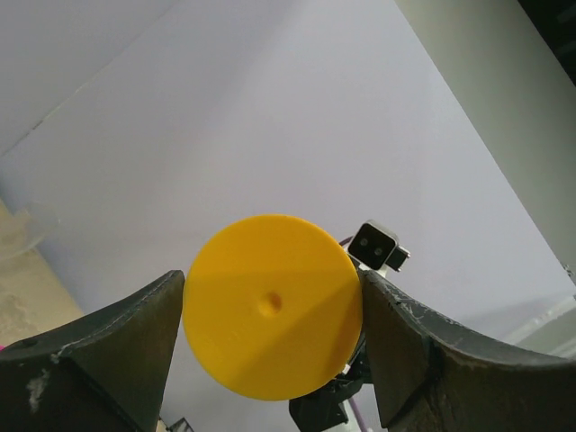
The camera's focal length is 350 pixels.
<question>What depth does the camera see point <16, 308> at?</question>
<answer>25.2 inches</answer>
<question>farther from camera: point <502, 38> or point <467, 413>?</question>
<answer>point <502, 38></answer>
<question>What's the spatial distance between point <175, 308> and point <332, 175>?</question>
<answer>24.9 inches</answer>
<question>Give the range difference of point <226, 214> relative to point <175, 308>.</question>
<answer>24.8 inches</answer>
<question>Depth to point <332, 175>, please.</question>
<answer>29.0 inches</answer>
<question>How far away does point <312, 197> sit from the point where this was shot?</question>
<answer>29.3 inches</answer>
